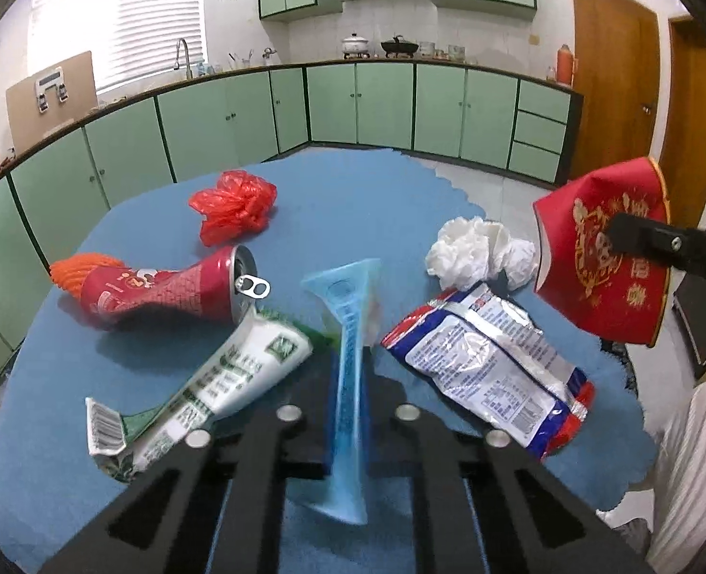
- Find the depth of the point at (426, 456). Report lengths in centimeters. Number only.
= 6.0
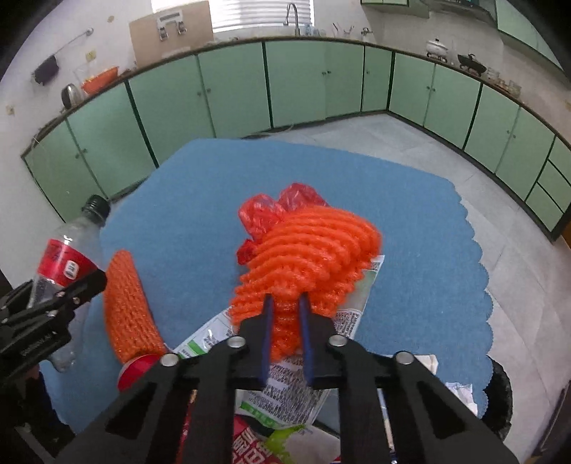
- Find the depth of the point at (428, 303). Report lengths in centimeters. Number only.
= 17.6
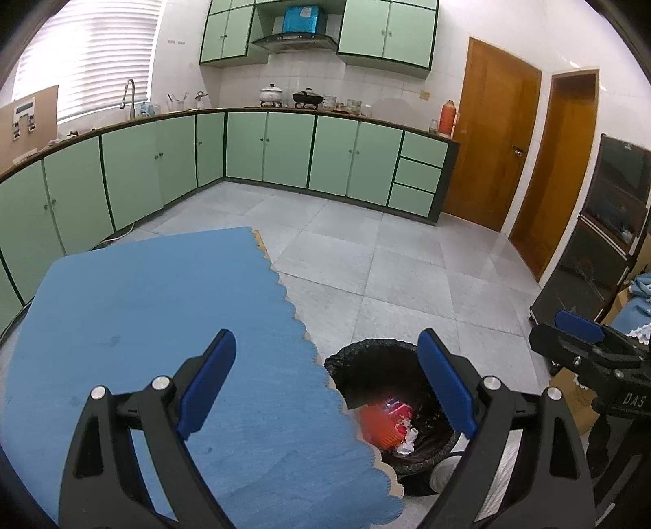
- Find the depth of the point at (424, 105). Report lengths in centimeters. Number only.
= 192.0
